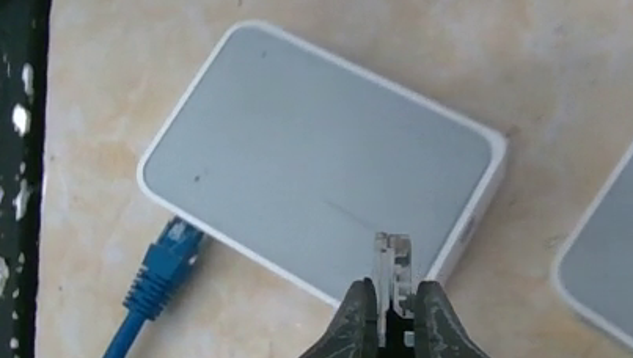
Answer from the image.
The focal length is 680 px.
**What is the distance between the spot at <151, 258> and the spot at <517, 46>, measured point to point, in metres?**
It comes to 0.141 m.

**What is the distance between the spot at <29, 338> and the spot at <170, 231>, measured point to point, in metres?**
It comes to 0.067 m.

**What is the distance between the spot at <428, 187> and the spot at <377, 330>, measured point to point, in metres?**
It comes to 0.093 m.

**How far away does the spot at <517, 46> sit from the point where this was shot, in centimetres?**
23.0 cm, roughly.

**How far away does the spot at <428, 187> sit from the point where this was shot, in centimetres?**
It's 20.1 cm away.

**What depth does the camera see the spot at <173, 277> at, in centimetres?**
I'd say 22.4 cm.

